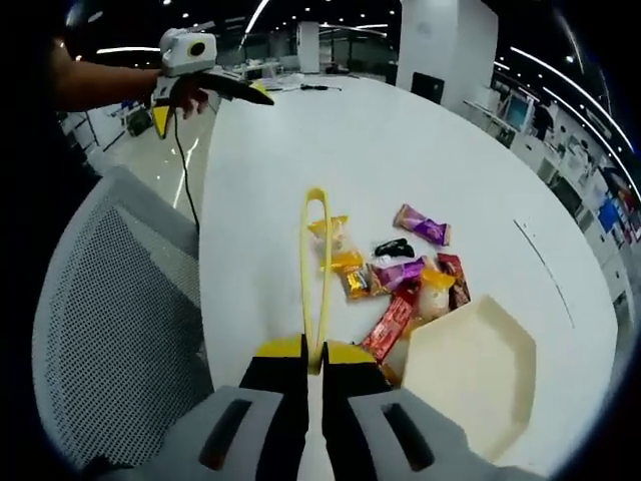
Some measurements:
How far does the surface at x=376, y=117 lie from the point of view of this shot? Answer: 0.589 m
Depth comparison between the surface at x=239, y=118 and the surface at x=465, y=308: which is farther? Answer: The surface at x=239, y=118
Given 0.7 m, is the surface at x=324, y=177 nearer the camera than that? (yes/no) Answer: Yes
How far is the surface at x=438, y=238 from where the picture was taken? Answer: 0.255 m
